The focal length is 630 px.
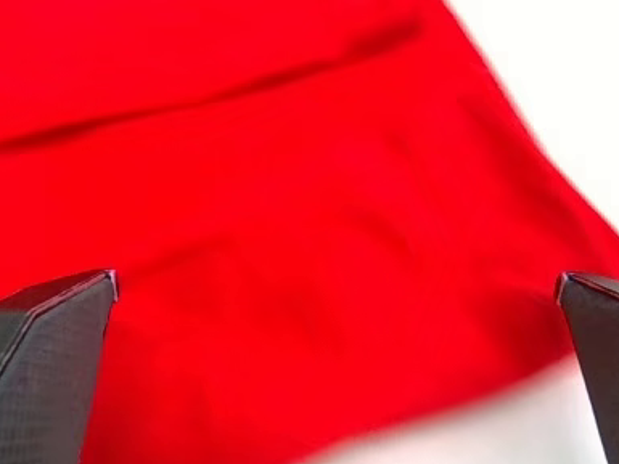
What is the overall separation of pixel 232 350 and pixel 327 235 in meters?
0.028

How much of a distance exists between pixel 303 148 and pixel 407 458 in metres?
0.062

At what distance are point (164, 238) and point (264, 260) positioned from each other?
1.9 centimetres

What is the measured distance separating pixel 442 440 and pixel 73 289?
0.063 m

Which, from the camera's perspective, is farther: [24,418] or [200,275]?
[200,275]

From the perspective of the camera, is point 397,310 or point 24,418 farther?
point 397,310

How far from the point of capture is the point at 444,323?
0.359 ft

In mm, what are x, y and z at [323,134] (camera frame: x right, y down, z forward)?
(3, -20, 129)

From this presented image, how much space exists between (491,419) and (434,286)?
24mm

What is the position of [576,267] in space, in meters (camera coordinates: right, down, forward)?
(0.046, 0.006, 0.109)

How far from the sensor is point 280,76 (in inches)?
5.46

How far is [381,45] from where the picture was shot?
0.459 ft

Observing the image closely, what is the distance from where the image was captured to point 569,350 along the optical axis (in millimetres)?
102

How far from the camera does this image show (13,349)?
0.066 m

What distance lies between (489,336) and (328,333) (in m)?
0.027

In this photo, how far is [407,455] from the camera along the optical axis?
0.103 m

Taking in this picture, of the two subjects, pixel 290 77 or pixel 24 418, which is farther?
pixel 290 77

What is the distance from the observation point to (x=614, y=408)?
85 millimetres

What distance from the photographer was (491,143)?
12.4 centimetres

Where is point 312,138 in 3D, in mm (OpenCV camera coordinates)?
(1, -19, 129)

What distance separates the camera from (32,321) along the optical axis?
7.1cm
